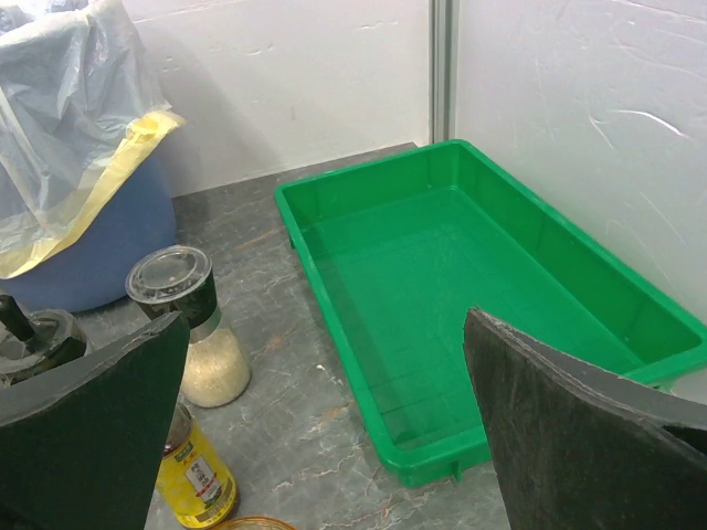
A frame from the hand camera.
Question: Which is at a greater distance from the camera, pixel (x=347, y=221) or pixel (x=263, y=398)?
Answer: Pixel (x=347, y=221).

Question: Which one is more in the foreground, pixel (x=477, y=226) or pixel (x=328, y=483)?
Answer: Pixel (x=328, y=483).

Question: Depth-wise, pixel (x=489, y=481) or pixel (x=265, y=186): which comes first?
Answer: Pixel (x=489, y=481).

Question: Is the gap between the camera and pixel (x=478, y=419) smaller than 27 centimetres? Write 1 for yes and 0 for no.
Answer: 0

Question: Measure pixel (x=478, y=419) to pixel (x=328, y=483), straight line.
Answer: 12 centimetres.

